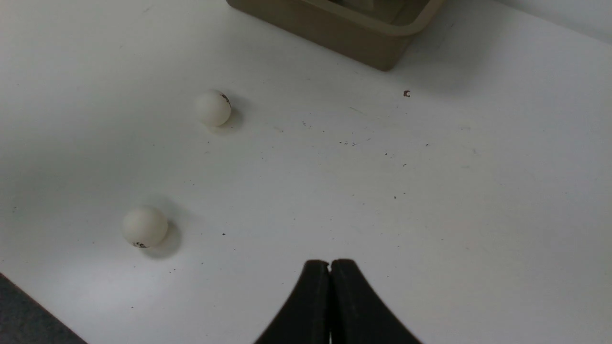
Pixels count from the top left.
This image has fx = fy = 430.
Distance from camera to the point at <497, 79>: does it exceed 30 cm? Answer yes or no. Yes.
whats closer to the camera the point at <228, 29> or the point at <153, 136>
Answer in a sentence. Between the point at <153, 136> and the point at <228, 29>, the nearer to the camera turns out to be the point at <153, 136>.
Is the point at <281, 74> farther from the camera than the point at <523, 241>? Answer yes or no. Yes.
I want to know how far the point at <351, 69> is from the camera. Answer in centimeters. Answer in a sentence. Looking through the camera, the point at <351, 69> is about 53.2 cm away.
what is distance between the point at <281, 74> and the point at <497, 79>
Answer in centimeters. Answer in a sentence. The direct distance between the point at <281, 74> and the point at <497, 79> works out to 26.0 cm.
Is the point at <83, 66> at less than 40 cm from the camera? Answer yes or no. No.
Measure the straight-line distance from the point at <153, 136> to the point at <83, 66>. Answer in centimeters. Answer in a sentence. From the point at <153, 136> to the point at <83, 66> it is 14.7 cm.
